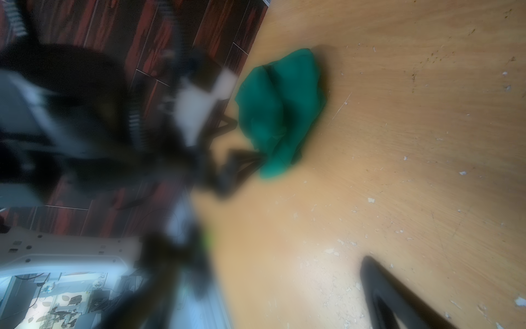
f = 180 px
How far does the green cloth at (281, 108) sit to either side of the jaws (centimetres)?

right by 3.0

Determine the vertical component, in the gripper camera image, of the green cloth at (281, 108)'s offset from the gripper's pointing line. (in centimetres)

up by 2.5

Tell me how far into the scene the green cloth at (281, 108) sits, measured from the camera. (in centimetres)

29.8

